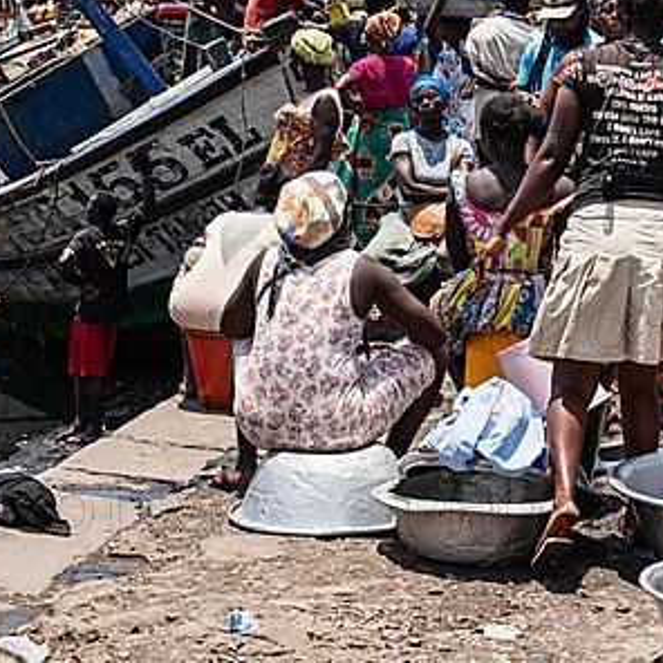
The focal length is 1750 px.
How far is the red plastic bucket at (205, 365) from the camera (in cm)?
797.7
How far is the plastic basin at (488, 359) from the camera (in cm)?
593.0
